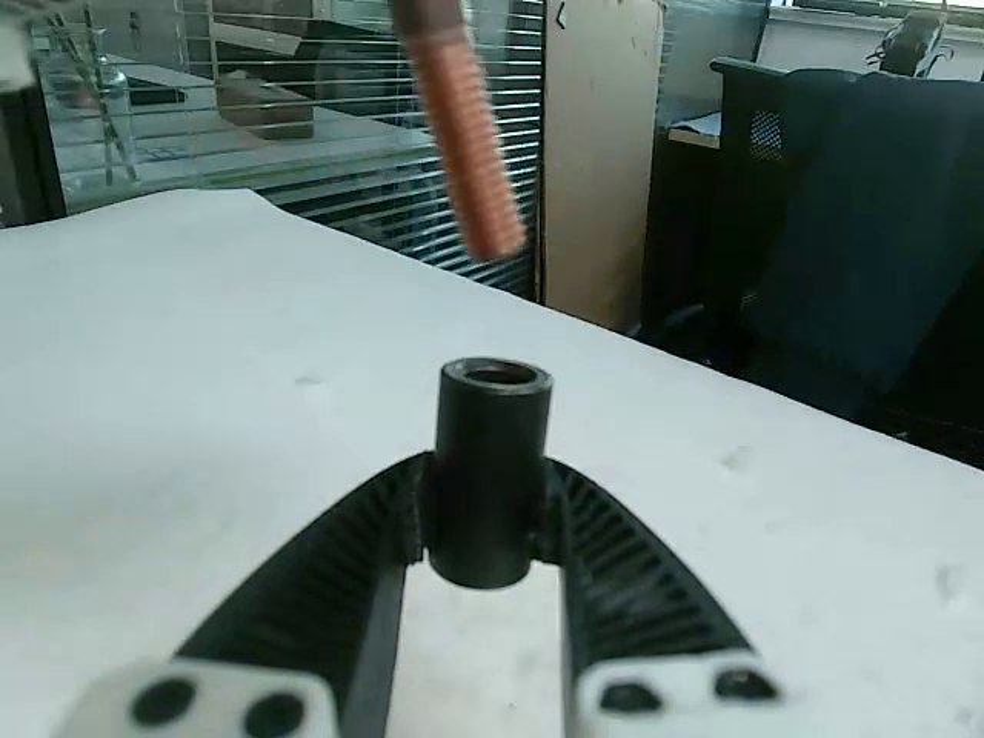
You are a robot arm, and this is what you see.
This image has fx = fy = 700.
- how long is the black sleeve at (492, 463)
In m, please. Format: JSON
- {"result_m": 0.041}
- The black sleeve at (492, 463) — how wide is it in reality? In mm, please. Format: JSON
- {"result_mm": 22}
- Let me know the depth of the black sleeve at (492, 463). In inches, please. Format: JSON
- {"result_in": 4.6}
